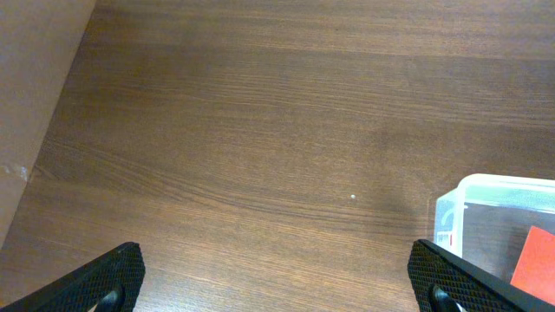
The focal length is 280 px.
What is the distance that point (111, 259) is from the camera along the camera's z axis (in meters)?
0.078

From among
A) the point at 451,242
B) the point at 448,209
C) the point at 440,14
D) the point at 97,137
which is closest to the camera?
the point at 451,242

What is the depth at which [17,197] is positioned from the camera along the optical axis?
480 mm

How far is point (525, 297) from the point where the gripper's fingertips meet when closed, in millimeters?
64

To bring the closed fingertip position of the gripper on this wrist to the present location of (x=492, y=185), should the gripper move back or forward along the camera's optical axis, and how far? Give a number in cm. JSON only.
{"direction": "forward", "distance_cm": 17.8}

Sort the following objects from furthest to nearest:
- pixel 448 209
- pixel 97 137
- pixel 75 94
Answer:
1. pixel 75 94
2. pixel 97 137
3. pixel 448 209

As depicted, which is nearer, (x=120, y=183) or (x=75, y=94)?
(x=120, y=183)

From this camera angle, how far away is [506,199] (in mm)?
332

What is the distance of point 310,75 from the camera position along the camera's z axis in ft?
1.472

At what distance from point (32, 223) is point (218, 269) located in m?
0.342

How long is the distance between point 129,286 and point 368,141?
0.368 m

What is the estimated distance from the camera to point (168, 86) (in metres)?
0.493

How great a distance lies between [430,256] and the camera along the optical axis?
8.4cm

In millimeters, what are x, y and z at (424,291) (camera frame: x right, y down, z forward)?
(46, 42, 87)

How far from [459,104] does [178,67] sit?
45.5 centimetres

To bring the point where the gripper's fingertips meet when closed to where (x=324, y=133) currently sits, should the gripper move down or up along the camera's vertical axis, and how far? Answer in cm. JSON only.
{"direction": "up", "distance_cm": 6.8}

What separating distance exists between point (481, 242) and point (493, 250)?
0.015m

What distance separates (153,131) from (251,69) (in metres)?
0.196

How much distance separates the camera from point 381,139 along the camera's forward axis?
402mm

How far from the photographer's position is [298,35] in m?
0.473

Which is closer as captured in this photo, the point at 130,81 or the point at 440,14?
the point at 440,14

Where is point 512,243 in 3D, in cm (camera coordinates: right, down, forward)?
(28.3, 10.6, 33.8)

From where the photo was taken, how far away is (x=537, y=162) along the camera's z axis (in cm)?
35.8

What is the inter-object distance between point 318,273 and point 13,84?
0.561 m

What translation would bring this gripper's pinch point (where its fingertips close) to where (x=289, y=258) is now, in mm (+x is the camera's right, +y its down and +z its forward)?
(15, 104, 286)

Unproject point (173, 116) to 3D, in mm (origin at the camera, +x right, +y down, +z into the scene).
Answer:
(-177, -68, 474)

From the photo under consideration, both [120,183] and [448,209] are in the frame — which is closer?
[448,209]
